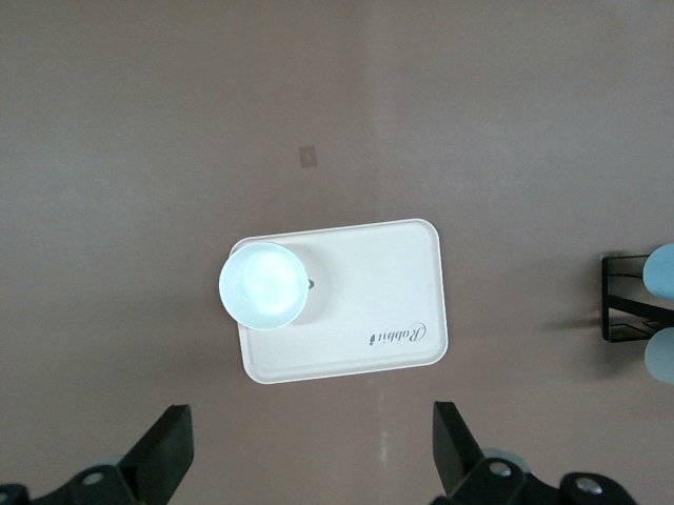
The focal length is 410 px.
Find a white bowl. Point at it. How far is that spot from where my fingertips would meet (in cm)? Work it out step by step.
Where the fingertips would meet: at (314, 411), depth ≈ 16.4 cm
White bowl: at (264, 285), depth ≈ 58.3 cm
Ahead = object depth − fingertip depth = 58.3 − 16.4 = 41.9 cm
Right of the fingertips ≈ -9.7 cm
Down from the fingertips ≈ -2.1 cm
Straight-line distance = √(ahead² + right² + down²) = √(41.9² + (-9.7)² + (-2.1)²) = 43.1 cm
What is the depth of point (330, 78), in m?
0.578
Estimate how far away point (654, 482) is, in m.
0.645
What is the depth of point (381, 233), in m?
0.598
